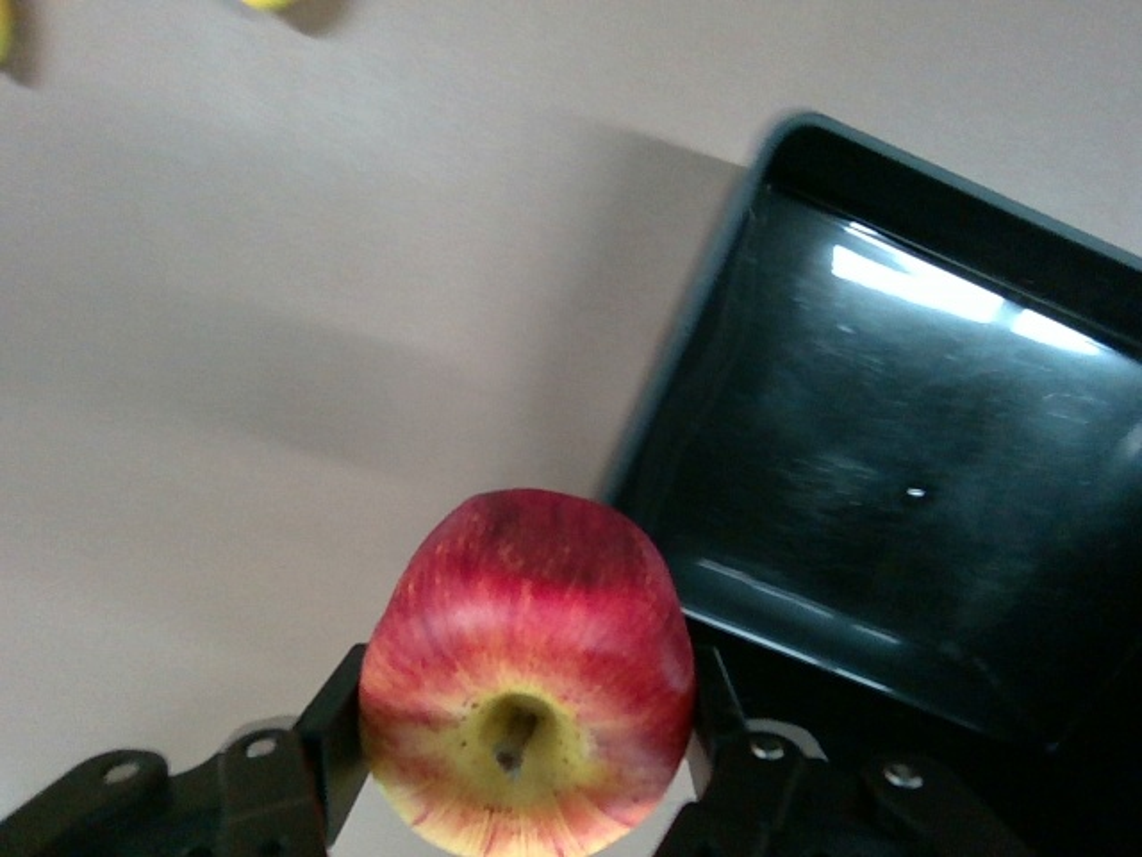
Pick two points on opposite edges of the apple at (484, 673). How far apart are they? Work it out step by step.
Actual size ≈ 6.3 cm
Edge pixels: (361, 673), (693, 673)
Size in the image = 693 - 361 = 332 px
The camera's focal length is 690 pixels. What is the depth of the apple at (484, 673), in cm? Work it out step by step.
Distance = focal length × actual size / size in the image = 690 × 6.3 / 332 = 13.1 cm
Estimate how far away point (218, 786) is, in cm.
10.5
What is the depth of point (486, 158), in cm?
32.1
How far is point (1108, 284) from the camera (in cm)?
25.4
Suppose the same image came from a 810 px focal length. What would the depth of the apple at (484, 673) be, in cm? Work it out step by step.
Distance = focal length × actual size / size in the image = 810 × 6.3 / 332 = 15.4 cm
